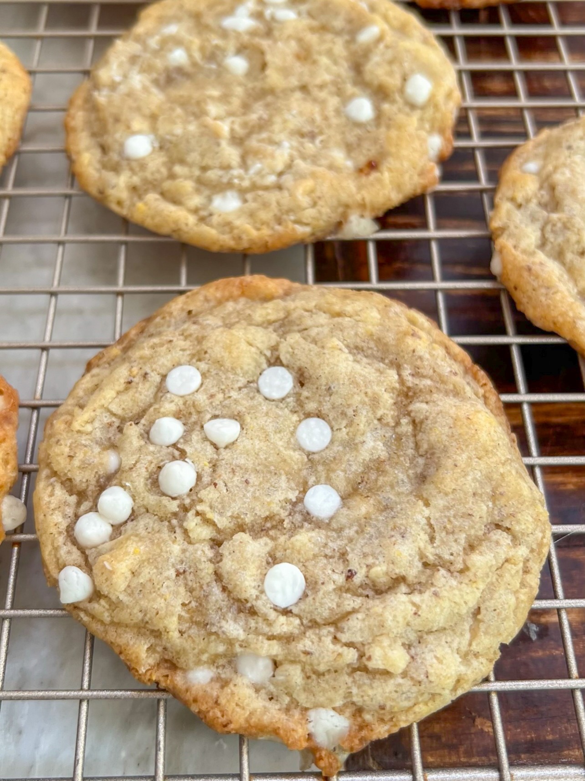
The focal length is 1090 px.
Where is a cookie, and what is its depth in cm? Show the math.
Location: (292, 511)
Endpoints: (53, 413), (525, 612)
Size in the image = √((525 − 53)² + (612 − 413)²) = 512 px
Physical size ≈ 9.0 cm
Distance from the camera = focal length × physical size / size in the image = 1090 × 9.0 / 512 = 19.2 cm
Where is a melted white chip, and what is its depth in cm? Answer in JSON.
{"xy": [284, 584], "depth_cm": 18.4}
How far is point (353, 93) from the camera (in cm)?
24.0
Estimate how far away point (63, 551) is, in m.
0.193
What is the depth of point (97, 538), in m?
0.192
